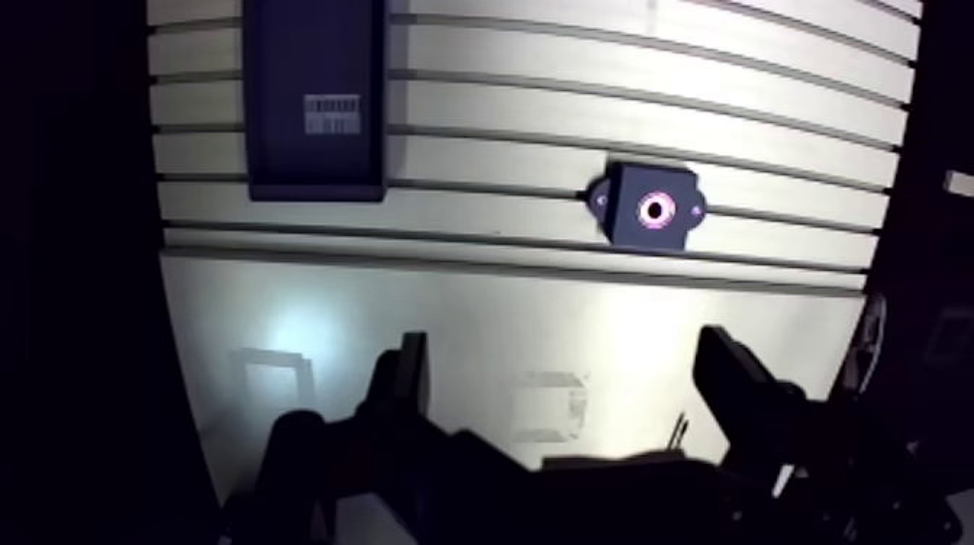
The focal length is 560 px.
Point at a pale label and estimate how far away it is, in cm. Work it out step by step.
Location: (335, 113)
Opposite edges: (332, 94), (332, 134)
Span in pixels = 134 - 94 = 40 px
Physical span ≈ 3.5 cm
Distance from the camera = focal length * physical span / span in pixels = 560 * 3.5 / 40 = 49.0 cm
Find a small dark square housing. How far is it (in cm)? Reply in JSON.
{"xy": [651, 207], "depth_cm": 48.7}
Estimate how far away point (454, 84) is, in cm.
46.2
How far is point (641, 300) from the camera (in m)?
0.54
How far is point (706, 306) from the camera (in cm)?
54.3
